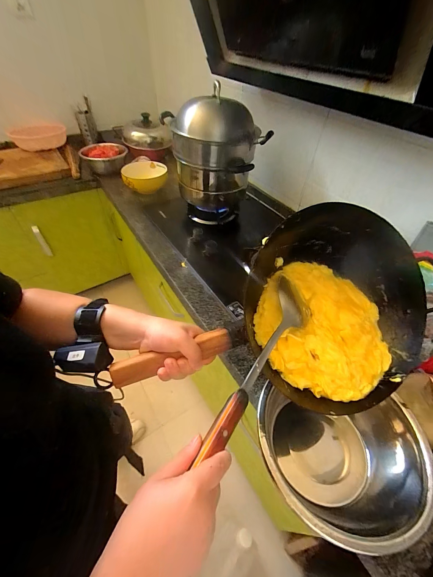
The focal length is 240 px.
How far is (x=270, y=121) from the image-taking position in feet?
2.767

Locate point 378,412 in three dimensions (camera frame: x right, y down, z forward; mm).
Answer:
(291, 224, 440)

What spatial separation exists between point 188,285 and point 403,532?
0.644m

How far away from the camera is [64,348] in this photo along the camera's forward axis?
320 mm

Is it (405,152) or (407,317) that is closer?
(407,317)

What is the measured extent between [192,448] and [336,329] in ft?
1.007

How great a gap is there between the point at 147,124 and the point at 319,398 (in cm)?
146.8

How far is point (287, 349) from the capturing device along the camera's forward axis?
39.4 centimetres

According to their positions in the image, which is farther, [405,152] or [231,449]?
[231,449]

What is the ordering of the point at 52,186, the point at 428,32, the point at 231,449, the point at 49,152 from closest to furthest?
the point at 428,32, the point at 231,449, the point at 52,186, the point at 49,152

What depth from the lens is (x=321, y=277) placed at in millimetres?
451

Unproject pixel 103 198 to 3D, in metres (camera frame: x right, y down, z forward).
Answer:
(-0.613, -0.490, 1.327)

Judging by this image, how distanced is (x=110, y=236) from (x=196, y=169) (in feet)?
2.904

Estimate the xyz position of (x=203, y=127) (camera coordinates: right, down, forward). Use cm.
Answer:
(-4.0, -50.5, 76.9)

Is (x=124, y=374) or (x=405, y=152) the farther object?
(x=405, y=152)

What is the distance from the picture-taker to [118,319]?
0.331 m

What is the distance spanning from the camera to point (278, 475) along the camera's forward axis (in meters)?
0.361

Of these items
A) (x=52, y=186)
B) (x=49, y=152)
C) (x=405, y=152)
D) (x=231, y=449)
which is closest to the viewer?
(x=405, y=152)

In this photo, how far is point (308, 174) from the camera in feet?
3.049

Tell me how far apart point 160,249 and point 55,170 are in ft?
2.568

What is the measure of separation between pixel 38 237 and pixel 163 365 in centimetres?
133.3

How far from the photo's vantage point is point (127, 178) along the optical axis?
1.053 m

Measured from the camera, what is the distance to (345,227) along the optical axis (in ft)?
1.407
